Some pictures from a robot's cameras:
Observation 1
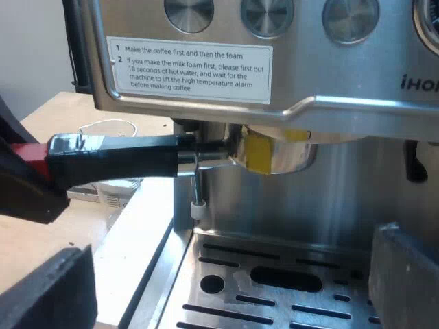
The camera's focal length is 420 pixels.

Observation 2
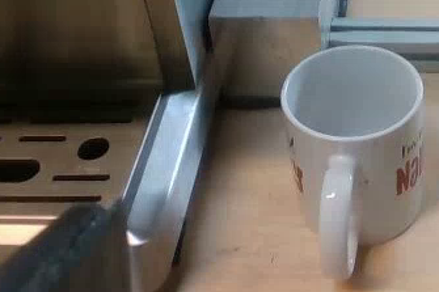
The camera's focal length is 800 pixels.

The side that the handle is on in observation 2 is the right.
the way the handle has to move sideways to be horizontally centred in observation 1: right.
